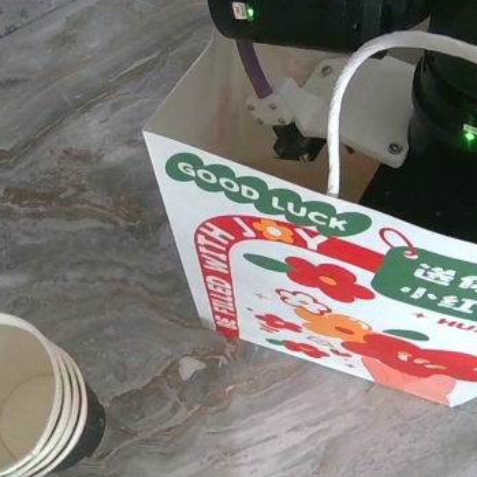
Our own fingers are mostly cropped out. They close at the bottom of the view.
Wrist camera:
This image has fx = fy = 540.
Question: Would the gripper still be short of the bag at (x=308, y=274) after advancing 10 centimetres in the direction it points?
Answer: Yes

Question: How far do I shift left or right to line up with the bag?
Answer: Right: 3.4 centimetres

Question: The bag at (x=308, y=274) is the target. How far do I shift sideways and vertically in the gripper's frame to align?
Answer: Right: 3.4 centimetres / down: 6.0 centimetres

